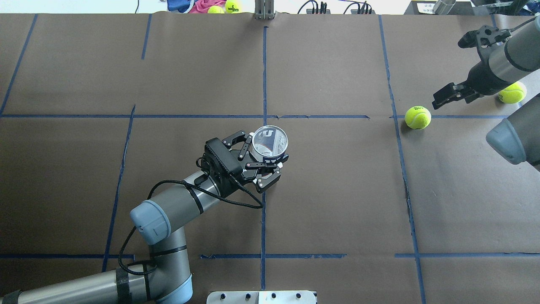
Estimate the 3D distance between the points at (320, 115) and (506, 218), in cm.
57.3
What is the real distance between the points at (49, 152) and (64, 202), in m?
0.166
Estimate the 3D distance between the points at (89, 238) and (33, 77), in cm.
56.5
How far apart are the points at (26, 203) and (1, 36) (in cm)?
60.7
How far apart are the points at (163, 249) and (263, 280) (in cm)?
27.2
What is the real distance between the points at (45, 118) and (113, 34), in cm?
34.8
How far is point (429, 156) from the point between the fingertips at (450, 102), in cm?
17.2
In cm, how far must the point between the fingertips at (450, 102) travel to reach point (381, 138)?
20.0
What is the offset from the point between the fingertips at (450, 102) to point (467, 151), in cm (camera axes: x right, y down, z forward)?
11.8, 12.3, 11.1
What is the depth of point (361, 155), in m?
0.859
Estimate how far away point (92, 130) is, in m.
0.877
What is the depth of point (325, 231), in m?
0.783
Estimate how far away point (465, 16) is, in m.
1.044
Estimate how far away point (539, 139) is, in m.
0.493
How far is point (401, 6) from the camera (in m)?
1.192
